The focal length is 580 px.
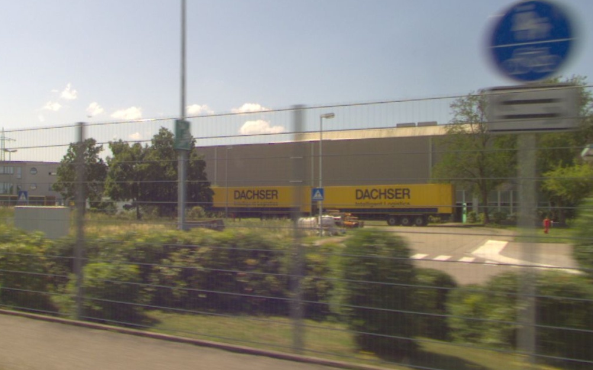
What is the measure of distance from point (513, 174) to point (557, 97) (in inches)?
2812

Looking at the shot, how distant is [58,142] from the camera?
6094mm

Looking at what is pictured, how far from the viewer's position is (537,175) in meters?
57.3

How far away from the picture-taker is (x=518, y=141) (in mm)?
4939

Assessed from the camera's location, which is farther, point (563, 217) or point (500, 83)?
point (563, 217)

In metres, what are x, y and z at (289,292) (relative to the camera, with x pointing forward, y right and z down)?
(10.55, -0.17, 1.85)

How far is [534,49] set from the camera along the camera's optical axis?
4.56 m

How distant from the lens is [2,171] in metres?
6.33

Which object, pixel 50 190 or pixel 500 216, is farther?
pixel 500 216

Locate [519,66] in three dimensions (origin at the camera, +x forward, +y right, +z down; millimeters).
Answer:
(4588, 1574, -829)

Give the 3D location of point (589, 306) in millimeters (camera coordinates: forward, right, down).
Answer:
(6575, 2903, 1189)

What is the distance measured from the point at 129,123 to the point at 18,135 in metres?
1.67

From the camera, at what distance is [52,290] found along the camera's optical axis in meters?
8.89

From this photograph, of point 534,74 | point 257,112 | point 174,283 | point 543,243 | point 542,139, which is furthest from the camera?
point 543,243

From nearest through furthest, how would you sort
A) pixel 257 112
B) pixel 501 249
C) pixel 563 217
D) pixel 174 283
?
pixel 257 112
pixel 174 283
pixel 501 249
pixel 563 217

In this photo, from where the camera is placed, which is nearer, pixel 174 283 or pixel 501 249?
pixel 174 283

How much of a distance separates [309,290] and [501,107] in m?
4.48

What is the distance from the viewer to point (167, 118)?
18.4 feet

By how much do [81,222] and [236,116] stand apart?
210cm

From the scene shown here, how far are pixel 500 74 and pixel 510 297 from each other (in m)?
3.02

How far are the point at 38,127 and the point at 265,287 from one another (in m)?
3.92

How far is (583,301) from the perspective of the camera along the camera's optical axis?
6558 mm

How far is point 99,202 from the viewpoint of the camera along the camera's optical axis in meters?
5.92
